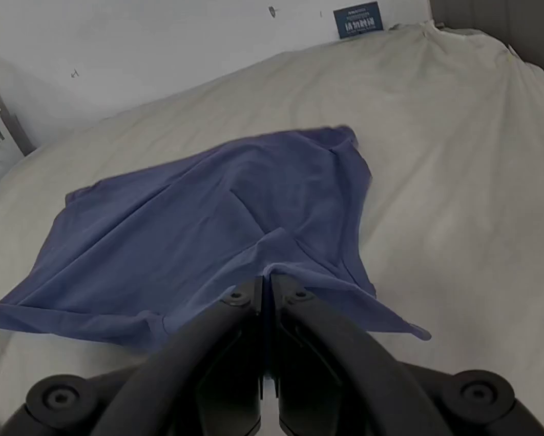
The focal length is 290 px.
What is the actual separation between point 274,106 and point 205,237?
381 mm

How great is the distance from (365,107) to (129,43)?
1.050 meters

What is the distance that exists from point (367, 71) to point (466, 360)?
2.018ft

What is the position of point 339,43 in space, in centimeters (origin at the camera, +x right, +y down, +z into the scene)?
(23.7, -58.1, 84.5)

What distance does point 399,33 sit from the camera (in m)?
0.747

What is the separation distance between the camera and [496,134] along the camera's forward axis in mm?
315

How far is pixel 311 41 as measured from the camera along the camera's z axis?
949 mm

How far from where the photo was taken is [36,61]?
100.1 cm

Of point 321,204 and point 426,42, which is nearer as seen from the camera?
point 321,204

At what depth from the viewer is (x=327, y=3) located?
84.1 centimetres

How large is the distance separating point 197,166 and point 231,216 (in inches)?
4.97

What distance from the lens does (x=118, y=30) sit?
0.920m

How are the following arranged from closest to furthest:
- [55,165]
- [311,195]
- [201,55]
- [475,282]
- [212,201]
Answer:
[475,282] → [311,195] → [212,201] → [55,165] → [201,55]

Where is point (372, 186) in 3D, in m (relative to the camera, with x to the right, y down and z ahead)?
(0.127, -0.036, 0.354)

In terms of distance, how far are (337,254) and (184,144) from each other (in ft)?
1.518

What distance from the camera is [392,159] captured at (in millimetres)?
372

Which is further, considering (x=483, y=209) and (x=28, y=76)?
(x=28, y=76)

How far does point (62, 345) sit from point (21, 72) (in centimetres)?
158.1

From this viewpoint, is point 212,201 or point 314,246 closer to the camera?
point 314,246

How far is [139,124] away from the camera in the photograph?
865 mm

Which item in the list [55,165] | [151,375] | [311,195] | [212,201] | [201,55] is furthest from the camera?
[201,55]

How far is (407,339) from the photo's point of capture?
22.8 centimetres

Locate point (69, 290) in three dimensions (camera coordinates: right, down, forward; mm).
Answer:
(-267, 111, 328)
